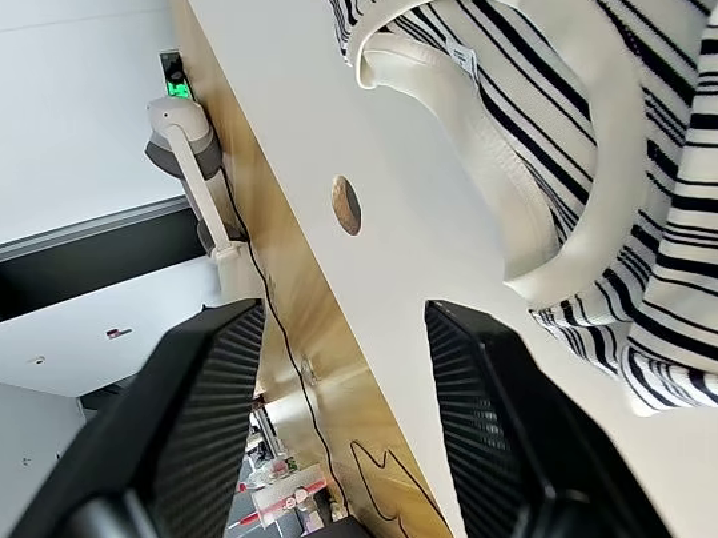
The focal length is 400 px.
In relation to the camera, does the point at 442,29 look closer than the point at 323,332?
Yes

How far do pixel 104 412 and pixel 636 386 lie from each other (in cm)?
13.9

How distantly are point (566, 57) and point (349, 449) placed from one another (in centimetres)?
56.4

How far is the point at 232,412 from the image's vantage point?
79 mm

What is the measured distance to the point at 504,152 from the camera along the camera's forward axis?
16.2 cm

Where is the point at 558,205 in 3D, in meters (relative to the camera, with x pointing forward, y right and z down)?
(0.150, 0.073, -0.023)

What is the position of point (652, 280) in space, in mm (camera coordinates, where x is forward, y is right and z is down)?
(113, 81, 3)

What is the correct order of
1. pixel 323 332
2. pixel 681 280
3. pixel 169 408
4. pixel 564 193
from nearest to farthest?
pixel 169 408
pixel 681 280
pixel 564 193
pixel 323 332

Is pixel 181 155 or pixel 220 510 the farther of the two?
pixel 181 155

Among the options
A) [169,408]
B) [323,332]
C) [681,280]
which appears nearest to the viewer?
[169,408]

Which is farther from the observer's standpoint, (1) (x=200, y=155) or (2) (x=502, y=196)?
(1) (x=200, y=155)

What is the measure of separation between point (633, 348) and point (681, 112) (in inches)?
2.54

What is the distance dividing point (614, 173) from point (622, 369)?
60 mm

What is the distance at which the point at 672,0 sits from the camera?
10.4 centimetres

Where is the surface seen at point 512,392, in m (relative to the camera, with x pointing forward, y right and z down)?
(0.061, 0.023, 0.019)

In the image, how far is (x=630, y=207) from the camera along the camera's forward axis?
12.6 centimetres

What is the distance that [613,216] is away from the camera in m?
0.131

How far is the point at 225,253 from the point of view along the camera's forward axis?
70.3 cm

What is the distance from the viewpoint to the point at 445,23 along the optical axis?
16.8 centimetres

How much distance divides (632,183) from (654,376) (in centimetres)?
5.7

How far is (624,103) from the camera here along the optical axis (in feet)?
0.392

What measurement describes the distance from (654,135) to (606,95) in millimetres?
18

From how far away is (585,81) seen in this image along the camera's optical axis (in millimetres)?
127
